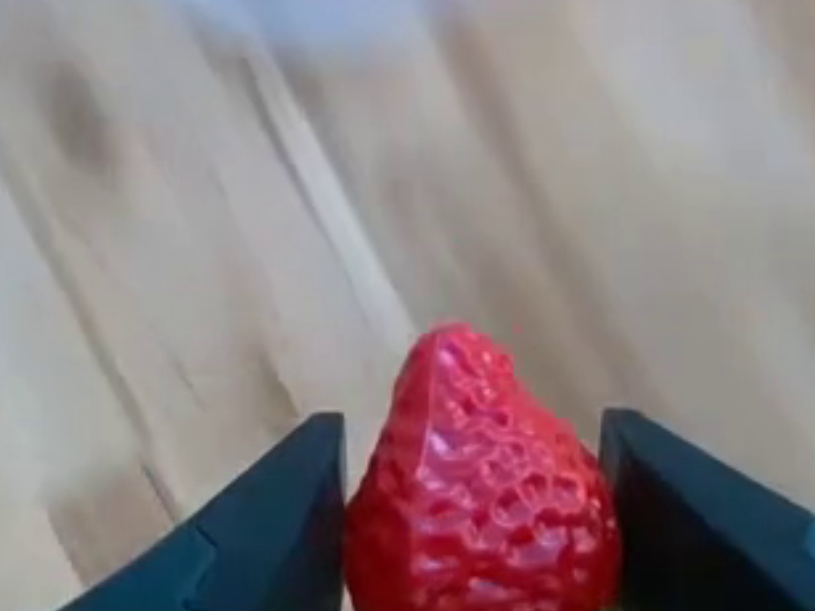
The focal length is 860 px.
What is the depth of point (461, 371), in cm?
9.6
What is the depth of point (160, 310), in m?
0.280
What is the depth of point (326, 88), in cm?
27.4
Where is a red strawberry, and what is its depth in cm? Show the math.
Position in the image: (482, 538)
Edge pixels: (369, 465), (618, 561)
Apparent size = √((618 − 369)² + (561 − 465)²) = 267 px
Physical size ≈ 2.9 cm
Depth = focal length × physical size / apparent size = 860 × 2.9 / 267 = 9.3 cm
